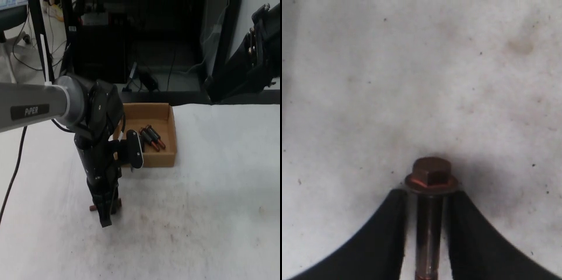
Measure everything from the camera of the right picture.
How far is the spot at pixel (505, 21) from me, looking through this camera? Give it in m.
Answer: Around 0.109 meters.
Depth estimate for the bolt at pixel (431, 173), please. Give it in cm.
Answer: That's 10.8 centimeters.
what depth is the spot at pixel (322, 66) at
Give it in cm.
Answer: 11.5 centimeters from the camera.
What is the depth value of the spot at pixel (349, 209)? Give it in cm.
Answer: Roughly 12.8 centimeters from the viewpoint.
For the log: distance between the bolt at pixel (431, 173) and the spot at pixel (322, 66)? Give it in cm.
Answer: About 6.0 centimeters apart.
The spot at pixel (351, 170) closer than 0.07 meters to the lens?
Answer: No.
